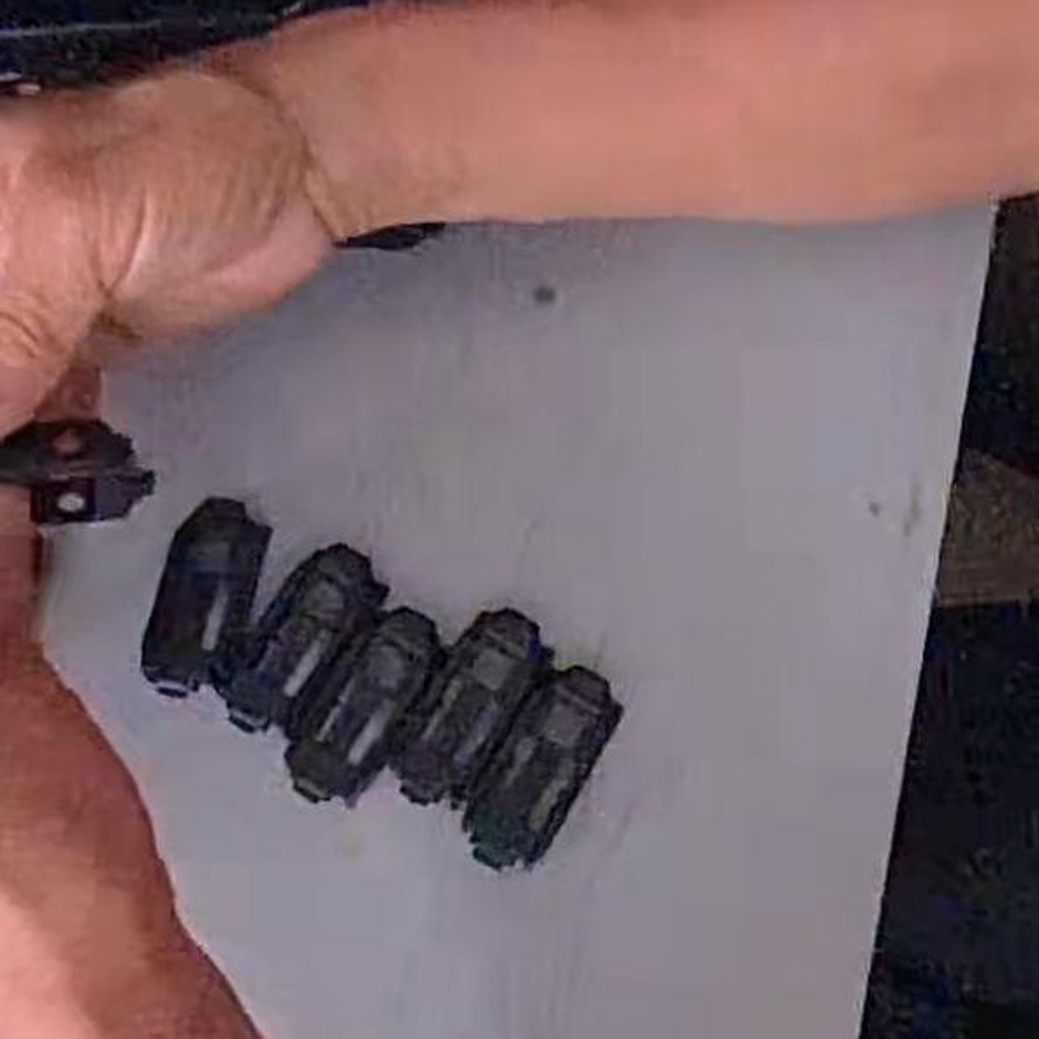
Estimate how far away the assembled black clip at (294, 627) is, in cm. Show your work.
Edges: (363, 555), (234, 724)
Real size ~ 5.4 cm
Apparent size = sqrt((363 - 234)**2 + (724 - 555)**2) = 213 px
Focal length ~ 1270 px
Depth = focal length * real size / apparent size = 1270 * 5.4 / 213 = 32.2 cm
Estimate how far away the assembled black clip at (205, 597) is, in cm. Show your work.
Edges: (235, 500), (176, 698)
Real size ~ 5.1 cm
Apparent size = sqrt((235 - 176)**2 + (698 - 500)**2) = 207 px
Depth = focal length * real size / apparent size = 1270 * 5.1 / 207 = 31.3 cm
